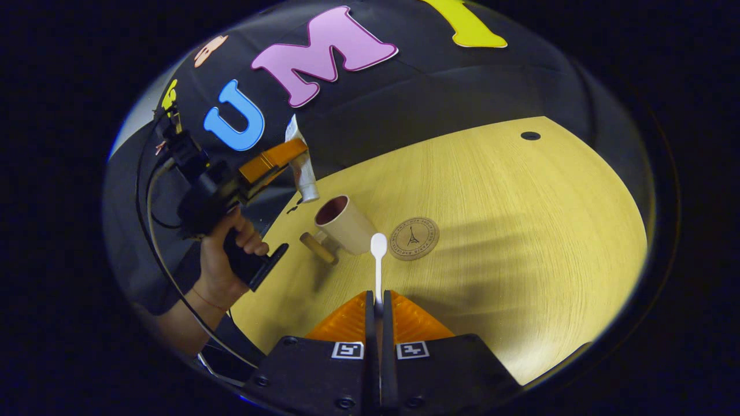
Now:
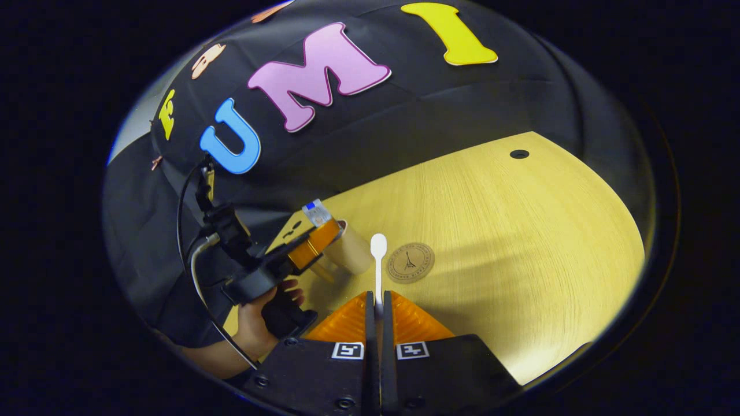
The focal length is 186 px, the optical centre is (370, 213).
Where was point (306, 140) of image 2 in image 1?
[310, 114]
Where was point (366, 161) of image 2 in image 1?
[373, 136]
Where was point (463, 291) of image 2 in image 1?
[468, 270]
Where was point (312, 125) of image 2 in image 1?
[317, 100]
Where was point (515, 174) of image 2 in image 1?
[526, 155]
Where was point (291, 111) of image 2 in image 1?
[295, 88]
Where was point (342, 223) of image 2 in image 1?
[344, 198]
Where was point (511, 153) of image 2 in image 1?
[522, 135]
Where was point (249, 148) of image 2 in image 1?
[253, 125]
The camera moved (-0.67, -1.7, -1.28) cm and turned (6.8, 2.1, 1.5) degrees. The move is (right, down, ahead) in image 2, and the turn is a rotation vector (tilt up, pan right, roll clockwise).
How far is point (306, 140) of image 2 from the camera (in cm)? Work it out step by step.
Match in image 1: (310, 114)
Lens distortion: too large to triangulate
Depth by eye ≈ 54.1 cm
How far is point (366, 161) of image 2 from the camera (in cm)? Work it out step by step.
Match in image 1: (373, 136)
Lens distortion: too large to triangulate
Depth by eye ≈ 59.8 cm
